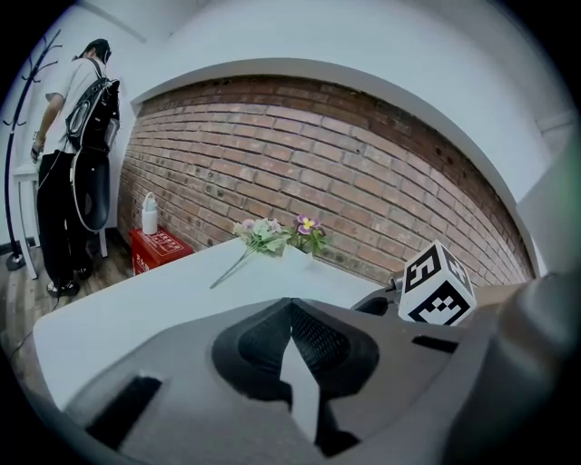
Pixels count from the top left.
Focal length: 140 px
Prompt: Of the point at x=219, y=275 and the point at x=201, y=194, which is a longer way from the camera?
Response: point at x=201, y=194

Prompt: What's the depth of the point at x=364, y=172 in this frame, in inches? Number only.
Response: 17.3

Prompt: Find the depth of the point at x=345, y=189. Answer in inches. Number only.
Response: 18.2

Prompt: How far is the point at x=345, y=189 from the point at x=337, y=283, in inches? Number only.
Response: 12.8

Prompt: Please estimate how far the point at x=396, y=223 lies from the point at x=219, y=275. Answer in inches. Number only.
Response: 23.0

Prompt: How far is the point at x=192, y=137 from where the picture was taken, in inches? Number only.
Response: 21.9

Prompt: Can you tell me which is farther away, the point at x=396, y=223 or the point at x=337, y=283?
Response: point at x=396, y=223

